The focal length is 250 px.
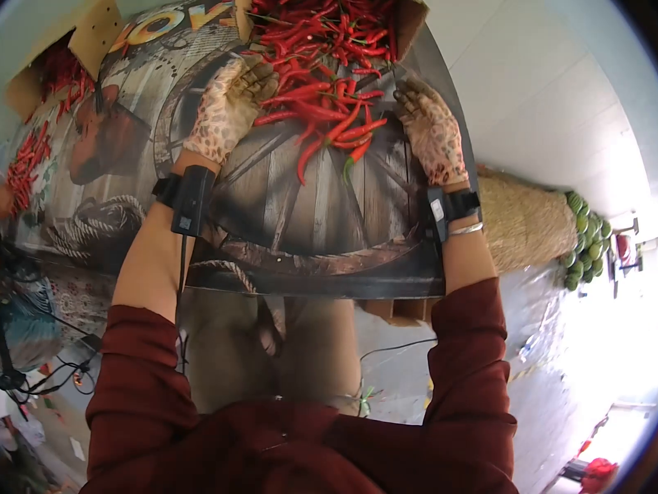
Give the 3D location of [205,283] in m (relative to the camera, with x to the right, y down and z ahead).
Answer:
(-0.152, 0.046, 0.284)

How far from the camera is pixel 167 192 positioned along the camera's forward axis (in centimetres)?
23.1

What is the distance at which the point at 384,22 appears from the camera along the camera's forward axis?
0.31 metres

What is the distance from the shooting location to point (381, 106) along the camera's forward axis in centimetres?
34.1

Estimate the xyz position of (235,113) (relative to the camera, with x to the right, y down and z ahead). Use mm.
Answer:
(-116, -168, 271)

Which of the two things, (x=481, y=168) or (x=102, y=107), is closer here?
(x=102, y=107)

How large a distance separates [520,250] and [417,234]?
115.1 centimetres

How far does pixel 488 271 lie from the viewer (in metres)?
0.29

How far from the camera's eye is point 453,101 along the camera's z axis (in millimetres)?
381

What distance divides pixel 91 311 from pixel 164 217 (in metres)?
0.42

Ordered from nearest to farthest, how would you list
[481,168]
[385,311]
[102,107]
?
[102,107], [385,311], [481,168]

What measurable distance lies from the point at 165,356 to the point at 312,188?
266 mm

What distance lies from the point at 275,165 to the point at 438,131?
0.22 metres

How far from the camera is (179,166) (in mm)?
234

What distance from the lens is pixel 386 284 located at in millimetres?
319

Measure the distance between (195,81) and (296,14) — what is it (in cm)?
21.0

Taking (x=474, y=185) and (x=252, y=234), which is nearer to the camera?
(x=252, y=234)

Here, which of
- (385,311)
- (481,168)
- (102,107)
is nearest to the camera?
(102,107)

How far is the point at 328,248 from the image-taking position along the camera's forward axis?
0.31 m

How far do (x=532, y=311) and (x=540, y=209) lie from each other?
67.3 centimetres

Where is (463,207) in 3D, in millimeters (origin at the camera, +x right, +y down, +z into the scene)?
(176, -50, 292)

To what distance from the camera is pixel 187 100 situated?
0.979ft

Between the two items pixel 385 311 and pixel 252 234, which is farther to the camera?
pixel 385 311
